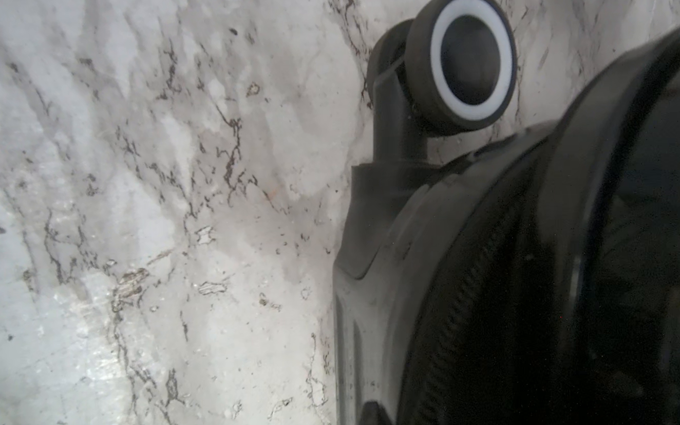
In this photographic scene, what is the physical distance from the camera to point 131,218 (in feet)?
0.510

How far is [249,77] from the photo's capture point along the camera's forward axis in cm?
16.2

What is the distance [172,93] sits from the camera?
0.508 ft

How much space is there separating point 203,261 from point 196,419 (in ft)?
0.232

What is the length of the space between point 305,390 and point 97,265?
0.109 m

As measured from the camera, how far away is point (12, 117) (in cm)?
14.3

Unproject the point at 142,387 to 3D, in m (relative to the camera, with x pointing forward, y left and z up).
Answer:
(0.163, 0.085, -0.072)

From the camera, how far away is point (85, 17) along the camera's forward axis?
145 mm

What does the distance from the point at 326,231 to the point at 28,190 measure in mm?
115

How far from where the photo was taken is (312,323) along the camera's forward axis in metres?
0.181

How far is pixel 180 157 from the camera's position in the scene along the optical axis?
158 mm

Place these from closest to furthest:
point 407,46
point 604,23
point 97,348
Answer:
point 407,46 < point 97,348 < point 604,23

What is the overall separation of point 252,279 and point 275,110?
75 mm

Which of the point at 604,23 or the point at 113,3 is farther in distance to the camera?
the point at 604,23

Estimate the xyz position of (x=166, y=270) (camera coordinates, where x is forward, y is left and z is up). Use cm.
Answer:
(16.1, 7.4, -2.4)

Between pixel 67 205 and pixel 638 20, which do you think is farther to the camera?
pixel 638 20

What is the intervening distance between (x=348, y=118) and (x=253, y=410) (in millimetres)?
144

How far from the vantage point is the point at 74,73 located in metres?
0.146

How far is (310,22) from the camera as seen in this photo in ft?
0.545

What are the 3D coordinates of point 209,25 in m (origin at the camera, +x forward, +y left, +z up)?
(0.156, 0.054, 0.074)

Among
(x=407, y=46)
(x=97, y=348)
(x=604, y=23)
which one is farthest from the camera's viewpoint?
(x=604, y=23)

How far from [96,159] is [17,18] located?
0.050m

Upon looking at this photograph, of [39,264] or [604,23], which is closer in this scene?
[39,264]
